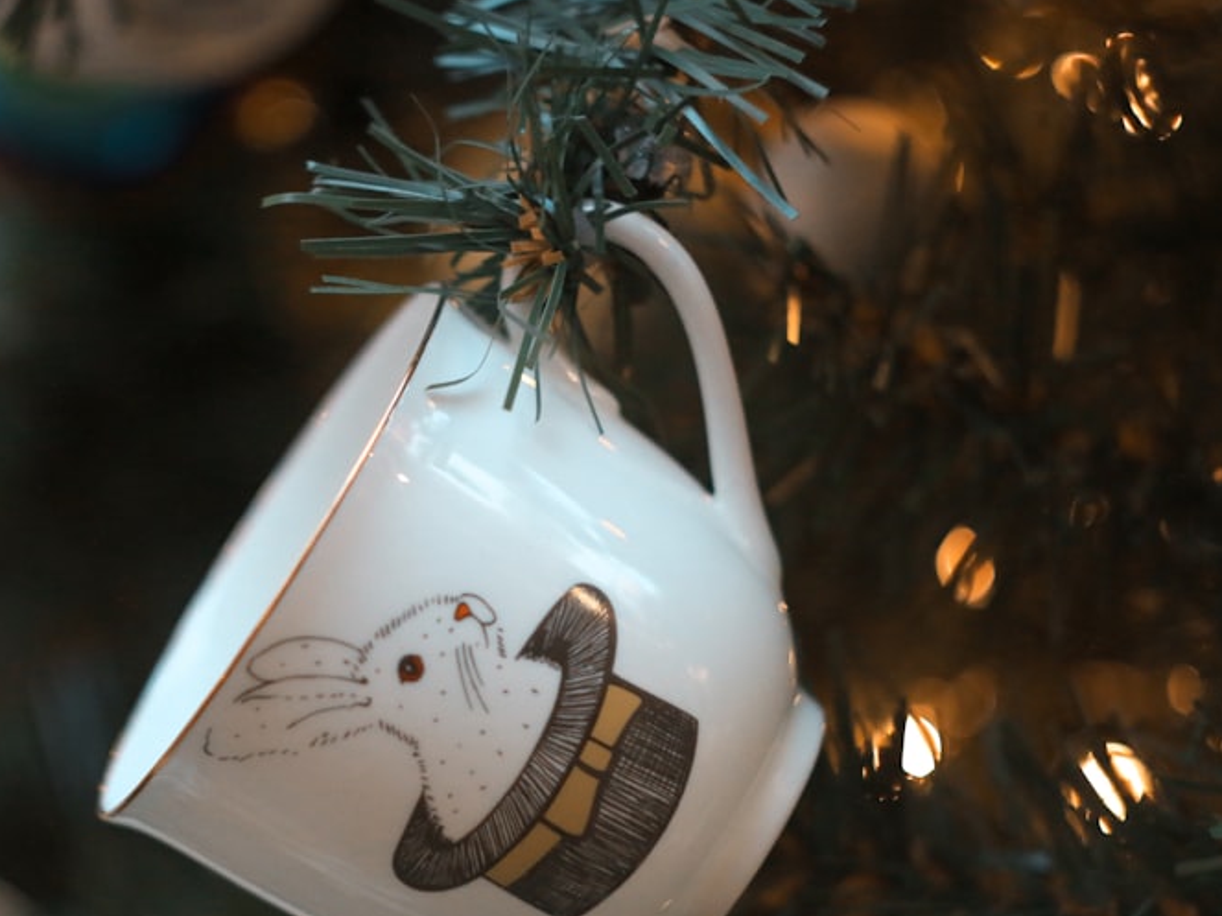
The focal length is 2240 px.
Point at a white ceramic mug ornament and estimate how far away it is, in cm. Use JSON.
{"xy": [489, 664], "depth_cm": 25.9}
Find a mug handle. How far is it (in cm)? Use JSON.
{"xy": [712, 382], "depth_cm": 27.4}
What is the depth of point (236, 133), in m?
0.368
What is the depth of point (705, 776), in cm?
26.9
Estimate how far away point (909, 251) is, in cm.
30.5
